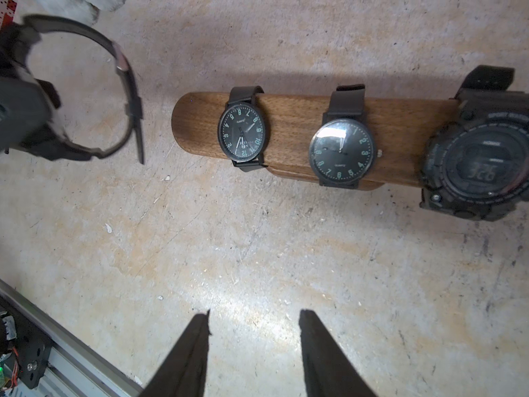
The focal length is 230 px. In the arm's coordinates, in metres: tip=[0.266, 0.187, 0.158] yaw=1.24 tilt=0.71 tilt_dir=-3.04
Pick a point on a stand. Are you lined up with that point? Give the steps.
Stand: pixel (293, 117)
Going straight down, the gripper lands at: (302, 279)
Error right in the picture: about 0.011 m, ignoring height (the point only appears left of the landing spot because of the viewpoint)
Error up in the picture: about 0.117 m
Picture right, in the arm's axes = (cos(yaw), sin(yaw)) = (cos(1.24), sin(1.24)) = (0.325, 0.946)
Picture up, in the arm's axes = (-sin(yaw), cos(yaw)) = (-0.946, 0.325)
Move = error right * picture right + error up * picture up = 0.011 * (0.325, 0.946) + 0.117 * (-0.946, 0.325) = (-0.107, 0.048) m
New position = tip + move = (0.266, 0.187) + (-0.107, 0.048) = (0.159, 0.235) m
Length of the move = sqrt((-0.107)^2 + 0.048^2) = 0.117 m
Lined up (within 0.02 m)? 0.117 >= 0.02, so no
